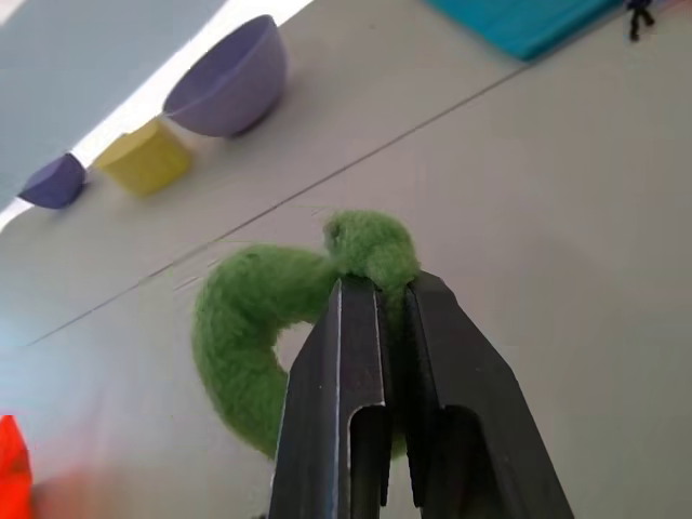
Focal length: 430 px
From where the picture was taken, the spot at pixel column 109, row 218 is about 0.492 meters away.
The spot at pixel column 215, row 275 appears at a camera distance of 0.097 meters.
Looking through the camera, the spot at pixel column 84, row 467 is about 0.245 meters away.
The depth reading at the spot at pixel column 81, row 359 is 0.328 meters.
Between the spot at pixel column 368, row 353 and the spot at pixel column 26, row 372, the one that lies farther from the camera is the spot at pixel column 26, row 372.
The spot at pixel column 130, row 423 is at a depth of 0.245 meters.
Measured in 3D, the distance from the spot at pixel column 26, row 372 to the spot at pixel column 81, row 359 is 0.090 meters.
